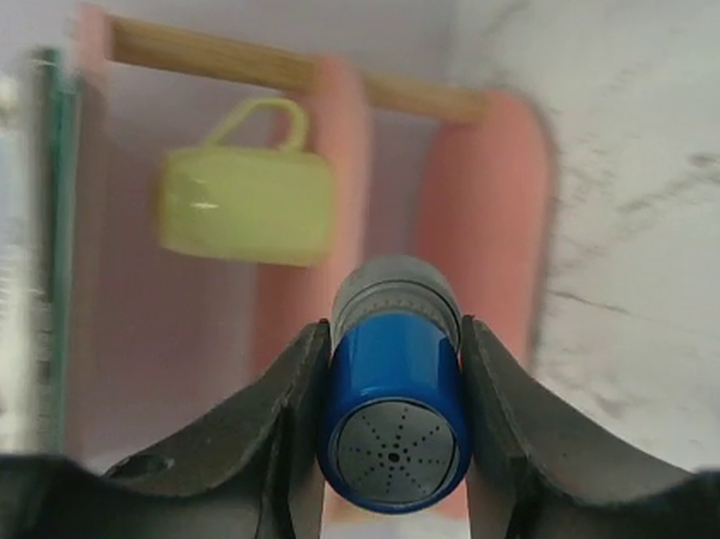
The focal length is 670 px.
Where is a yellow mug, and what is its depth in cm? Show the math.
Position in the image: (233, 201)
Edges: (161, 172), (335, 185)
Span in the image = sqrt((335 - 161)^2 + (185 - 172)^2) = 174 px
Physical span ≈ 11.3 cm
Depth = focal length * physical span / span in the image = 670 * 11.3 / 174 = 43.5 cm
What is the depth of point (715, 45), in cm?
43.4
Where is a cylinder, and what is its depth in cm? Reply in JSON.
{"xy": [392, 445], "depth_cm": 8.1}
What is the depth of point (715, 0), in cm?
43.6
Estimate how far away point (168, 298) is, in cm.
59.0
